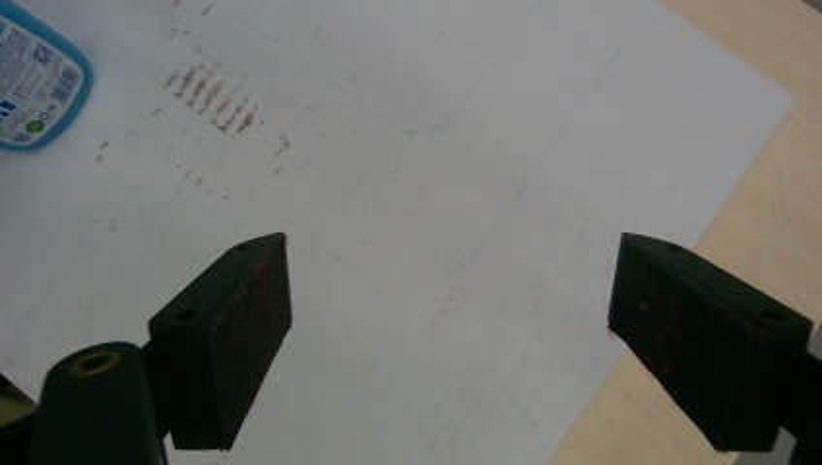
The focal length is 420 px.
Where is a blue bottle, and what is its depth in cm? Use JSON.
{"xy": [43, 64], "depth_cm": 30.3}
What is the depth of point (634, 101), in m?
0.350
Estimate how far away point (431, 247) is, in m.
0.334
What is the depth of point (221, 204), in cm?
33.8
